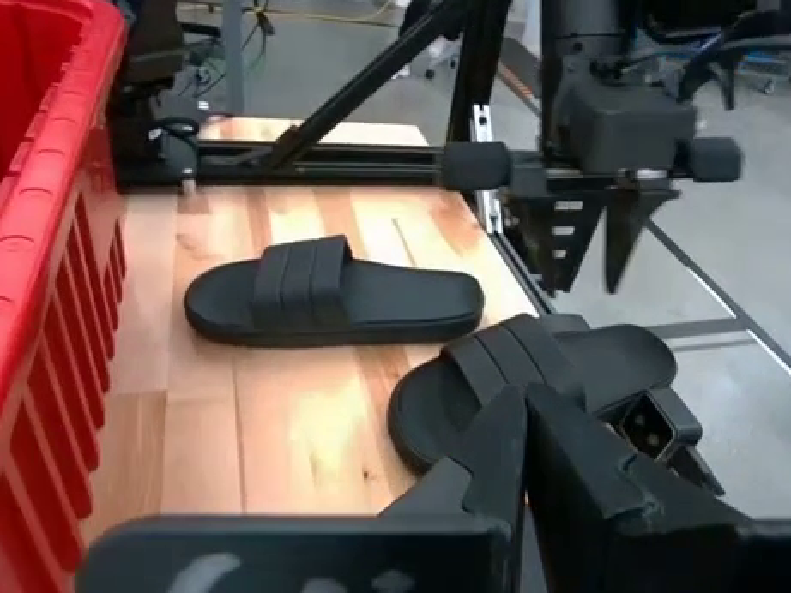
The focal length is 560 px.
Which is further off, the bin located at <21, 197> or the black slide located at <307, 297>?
the black slide
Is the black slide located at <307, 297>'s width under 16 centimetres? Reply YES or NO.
YES
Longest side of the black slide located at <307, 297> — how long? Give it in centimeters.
24.3 centimetres
